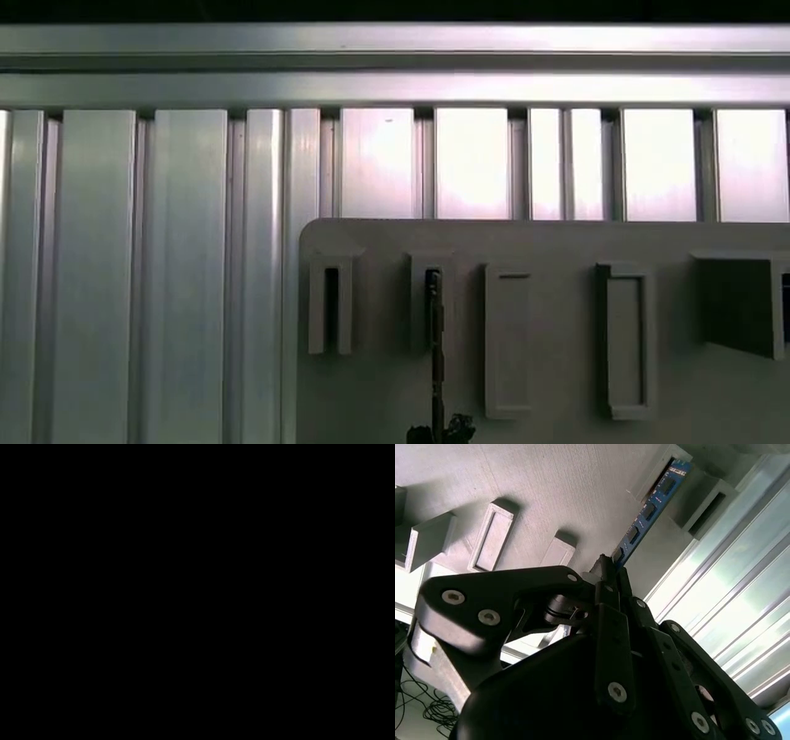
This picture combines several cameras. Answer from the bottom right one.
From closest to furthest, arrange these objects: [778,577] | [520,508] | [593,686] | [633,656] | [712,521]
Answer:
1. [593,686]
2. [633,656]
3. [712,521]
4. [520,508]
5. [778,577]

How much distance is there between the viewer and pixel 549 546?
176mm

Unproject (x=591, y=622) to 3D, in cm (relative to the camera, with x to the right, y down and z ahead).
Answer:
(0.0, 1.3, 9.7)

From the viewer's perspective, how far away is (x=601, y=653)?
0.075 meters

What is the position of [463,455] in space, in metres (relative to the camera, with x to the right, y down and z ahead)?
(-0.082, -0.086, 0.154)

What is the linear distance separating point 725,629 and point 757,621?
0.097 ft

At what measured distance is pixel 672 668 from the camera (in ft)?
0.266

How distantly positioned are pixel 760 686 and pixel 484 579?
0.313 meters

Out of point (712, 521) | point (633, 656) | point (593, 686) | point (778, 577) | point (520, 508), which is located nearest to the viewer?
point (593, 686)

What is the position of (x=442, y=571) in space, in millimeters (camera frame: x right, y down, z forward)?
(-128, -16, 208)

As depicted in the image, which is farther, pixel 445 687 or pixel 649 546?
pixel 649 546

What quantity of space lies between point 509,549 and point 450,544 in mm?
46

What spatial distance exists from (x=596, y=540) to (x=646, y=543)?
0.037 meters

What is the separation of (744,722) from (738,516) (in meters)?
0.150

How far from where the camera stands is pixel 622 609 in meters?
0.124

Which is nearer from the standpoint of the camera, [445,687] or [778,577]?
[445,687]

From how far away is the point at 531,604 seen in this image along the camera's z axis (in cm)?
9.9

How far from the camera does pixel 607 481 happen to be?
16.1cm

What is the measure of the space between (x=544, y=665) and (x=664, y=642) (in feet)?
0.159

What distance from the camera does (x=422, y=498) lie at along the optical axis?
0.557 ft

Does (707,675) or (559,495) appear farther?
(559,495)

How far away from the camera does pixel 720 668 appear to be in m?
0.101

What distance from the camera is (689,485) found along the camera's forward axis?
161 millimetres
